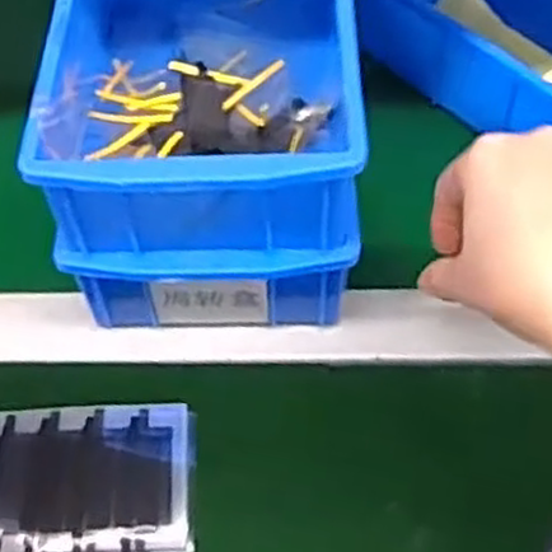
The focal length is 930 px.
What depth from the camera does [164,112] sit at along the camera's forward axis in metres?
0.437

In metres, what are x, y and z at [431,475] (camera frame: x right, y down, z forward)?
(0.066, 0.085, 0.404)

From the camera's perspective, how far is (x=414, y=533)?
0.390 m

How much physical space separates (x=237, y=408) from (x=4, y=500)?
0.112m

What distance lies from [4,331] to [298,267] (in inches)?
5.97

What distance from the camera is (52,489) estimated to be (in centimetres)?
40.8

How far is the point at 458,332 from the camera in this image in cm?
44.3

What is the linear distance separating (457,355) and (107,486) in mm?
170

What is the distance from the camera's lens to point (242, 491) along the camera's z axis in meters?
0.410

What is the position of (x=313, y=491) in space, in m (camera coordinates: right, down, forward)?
(0.016, 0.093, 0.408)

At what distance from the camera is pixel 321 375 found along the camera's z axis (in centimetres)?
44.4

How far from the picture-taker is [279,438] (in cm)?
42.6

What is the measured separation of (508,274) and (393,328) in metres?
0.125

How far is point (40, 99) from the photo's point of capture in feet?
1.260

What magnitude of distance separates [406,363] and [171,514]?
0.130m

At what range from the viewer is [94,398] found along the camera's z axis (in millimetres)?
437

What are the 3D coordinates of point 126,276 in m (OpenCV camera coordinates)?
(-0.067, 0.000, 0.416)

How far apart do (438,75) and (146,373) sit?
0.234 m
